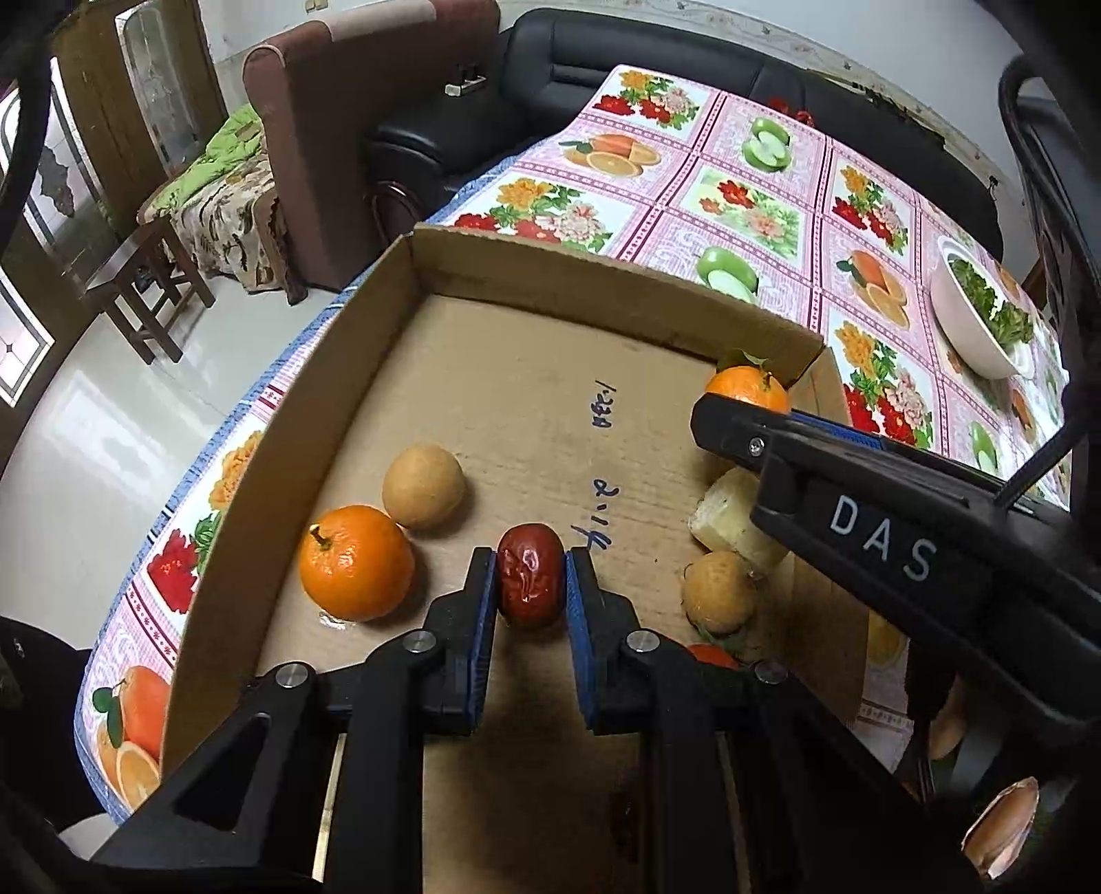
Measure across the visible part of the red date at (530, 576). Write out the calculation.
Real size ≈ 3.0 cm
Edge pixels: (530, 523), (530, 629)
Apparent size = 629 - 523 = 106 px
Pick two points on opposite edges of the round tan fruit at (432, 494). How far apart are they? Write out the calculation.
Real size ≈ 2.6 cm
Edge pixels: (392, 462), (455, 512)
Apparent size = √((455 - 392)² + (512 - 462)²) = 80 px
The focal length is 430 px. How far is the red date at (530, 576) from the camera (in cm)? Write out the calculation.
Depth = focal length × real size / apparent size = 430 × 3.0 / 106 = 12.2 cm
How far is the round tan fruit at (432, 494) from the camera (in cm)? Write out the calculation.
Depth = focal length × real size / apparent size = 430 × 2.6 / 80 = 14.0 cm
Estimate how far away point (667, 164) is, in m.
0.282
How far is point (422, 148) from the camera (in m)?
0.873
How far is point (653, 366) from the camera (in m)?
0.182
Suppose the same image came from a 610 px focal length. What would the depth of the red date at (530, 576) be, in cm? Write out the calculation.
Depth = focal length × real size / apparent size = 610 × 3.0 / 106 = 17.3 cm
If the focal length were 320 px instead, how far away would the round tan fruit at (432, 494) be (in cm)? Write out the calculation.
Depth = focal length × real size / apparent size = 320 × 2.6 / 80 = 10.4 cm
